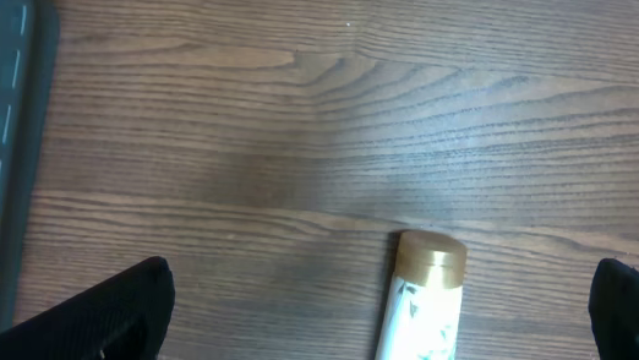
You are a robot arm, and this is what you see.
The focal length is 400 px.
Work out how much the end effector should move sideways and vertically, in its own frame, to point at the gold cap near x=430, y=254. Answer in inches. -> 1.4 right; 4.3 down
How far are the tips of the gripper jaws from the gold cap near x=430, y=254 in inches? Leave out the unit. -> 6.8
